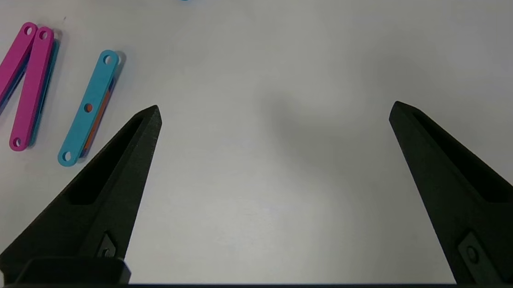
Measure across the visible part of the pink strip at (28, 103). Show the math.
Real size ~ 12.8 cm
Endpoints: (17, 150), (47, 27)
Size in pixels = sqrt((47 - 17)**2 + (150 - 27)**2) = 127 px
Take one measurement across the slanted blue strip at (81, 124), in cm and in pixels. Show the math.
Real size ~ 11.7 cm
Endpoints: (64, 165), (113, 51)
Size in pixels = sqrt((113 - 64)**2 + (165 - 51)**2) = 124 px
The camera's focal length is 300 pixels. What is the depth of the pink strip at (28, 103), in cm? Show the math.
Distance from the camera = focal length * real size / size in pixels = 300 * 12.8 / 127 = 30.2 cm
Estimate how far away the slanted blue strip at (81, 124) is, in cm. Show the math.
Distance from the camera = focal length * real size / size in pixels = 300 * 11.7 / 124 = 28.3 cm
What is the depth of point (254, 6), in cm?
28.0
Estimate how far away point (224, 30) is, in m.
0.282
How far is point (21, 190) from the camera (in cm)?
30.2
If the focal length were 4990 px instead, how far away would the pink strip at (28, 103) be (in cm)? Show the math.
Distance from the camera = focal length * real size / size in pixels = 4990 * 12.8 / 127 = 502.9 cm
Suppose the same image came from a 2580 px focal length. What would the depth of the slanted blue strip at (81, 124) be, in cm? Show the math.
Distance from the camera = focal length * real size / size in pixels = 2580 * 11.7 / 124 = 243.4 cm
